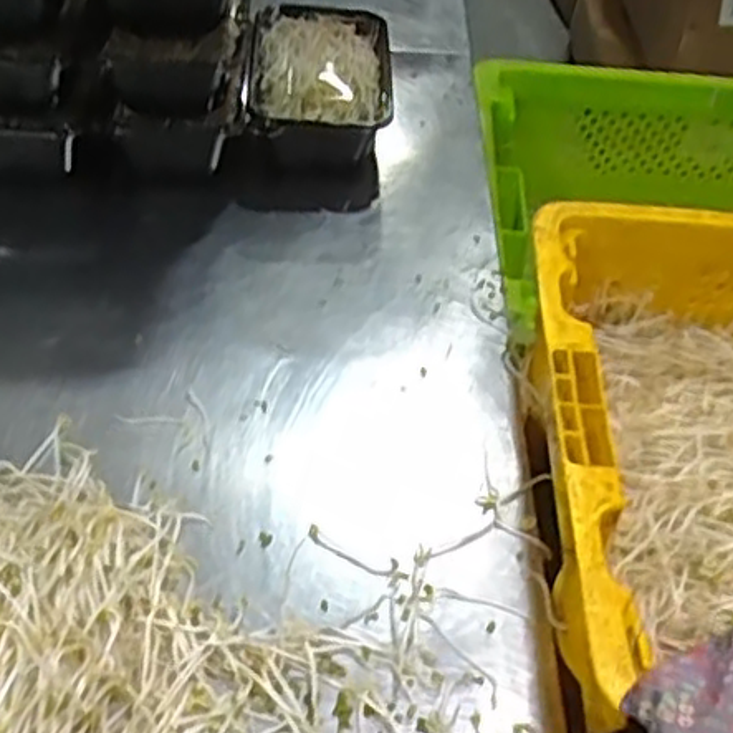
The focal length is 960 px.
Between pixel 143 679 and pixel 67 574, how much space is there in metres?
0.075

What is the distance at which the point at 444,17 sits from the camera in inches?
40.57

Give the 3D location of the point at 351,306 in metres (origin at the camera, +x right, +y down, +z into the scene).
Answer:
(-0.012, -0.047, 0.760)

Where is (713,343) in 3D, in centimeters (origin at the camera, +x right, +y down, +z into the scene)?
(28.1, -1.9, 79.4)

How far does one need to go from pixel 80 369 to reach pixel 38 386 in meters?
0.033

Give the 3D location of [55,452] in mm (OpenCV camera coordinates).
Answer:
(-210, 58, 641)

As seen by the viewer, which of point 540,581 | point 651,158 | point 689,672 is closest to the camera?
point 689,672

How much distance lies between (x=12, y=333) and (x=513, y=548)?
40.7cm

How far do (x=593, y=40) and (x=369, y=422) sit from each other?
1.673 meters

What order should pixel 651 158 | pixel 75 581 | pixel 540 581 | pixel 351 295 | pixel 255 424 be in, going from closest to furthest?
pixel 75 581, pixel 540 581, pixel 255 424, pixel 351 295, pixel 651 158

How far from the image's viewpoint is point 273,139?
0.809 m

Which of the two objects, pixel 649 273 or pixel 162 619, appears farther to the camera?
pixel 649 273

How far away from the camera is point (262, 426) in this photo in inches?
26.71

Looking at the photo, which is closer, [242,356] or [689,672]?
[689,672]

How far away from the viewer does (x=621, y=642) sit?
501 mm

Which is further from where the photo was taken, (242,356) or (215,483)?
(242,356)

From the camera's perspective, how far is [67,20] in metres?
0.727

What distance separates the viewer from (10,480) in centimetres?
62.2

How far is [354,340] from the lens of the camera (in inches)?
28.93

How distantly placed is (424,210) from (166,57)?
24.8 centimetres

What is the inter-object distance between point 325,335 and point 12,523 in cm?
27.9

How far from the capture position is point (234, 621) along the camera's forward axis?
570 mm

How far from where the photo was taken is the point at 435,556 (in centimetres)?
62.1
